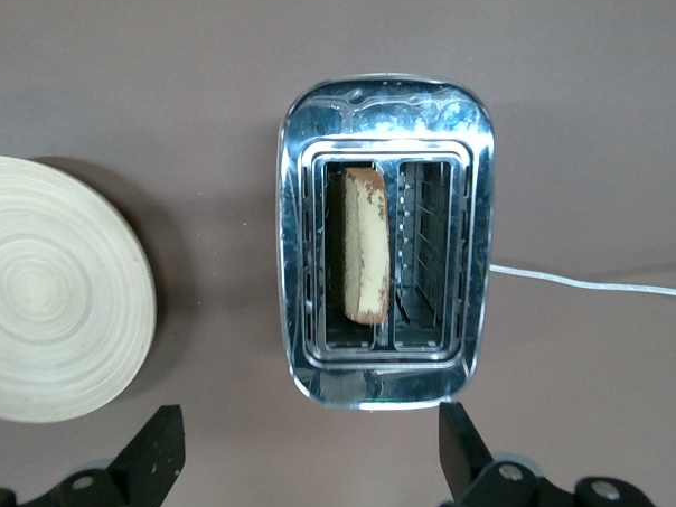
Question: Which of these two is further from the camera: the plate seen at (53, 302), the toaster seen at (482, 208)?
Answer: The plate is further away.

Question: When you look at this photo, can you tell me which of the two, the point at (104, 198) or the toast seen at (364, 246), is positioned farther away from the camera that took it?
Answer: The farther one is the point at (104, 198).

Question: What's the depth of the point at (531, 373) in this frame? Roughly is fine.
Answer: I'd say 53cm.

